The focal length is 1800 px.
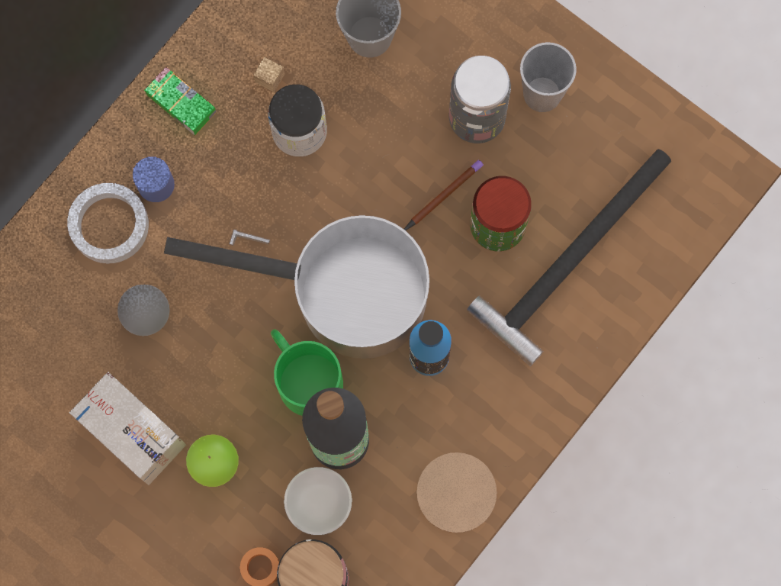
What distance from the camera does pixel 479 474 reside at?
7.549 ft

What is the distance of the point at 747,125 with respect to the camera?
3108mm

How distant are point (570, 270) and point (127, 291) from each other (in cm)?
57.5

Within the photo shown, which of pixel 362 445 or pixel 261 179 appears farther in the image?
pixel 261 179

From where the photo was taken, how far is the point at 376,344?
2246mm

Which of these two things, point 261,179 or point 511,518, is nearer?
point 261,179

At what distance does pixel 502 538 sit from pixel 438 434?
690mm

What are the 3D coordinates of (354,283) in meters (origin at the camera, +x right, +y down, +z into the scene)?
(-0.048, -0.013, 2.356)

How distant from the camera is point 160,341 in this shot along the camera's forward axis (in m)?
2.346

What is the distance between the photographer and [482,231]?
2297mm

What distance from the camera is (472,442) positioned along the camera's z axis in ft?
7.593

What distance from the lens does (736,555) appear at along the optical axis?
295.0 cm

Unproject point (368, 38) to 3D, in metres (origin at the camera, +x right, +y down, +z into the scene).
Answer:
(-0.030, -0.344, 2.429)

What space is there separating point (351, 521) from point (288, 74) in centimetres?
60.7

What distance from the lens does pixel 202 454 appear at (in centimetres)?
225.4

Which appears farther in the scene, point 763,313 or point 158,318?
point 763,313

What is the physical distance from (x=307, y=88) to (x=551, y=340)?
45.5 centimetres
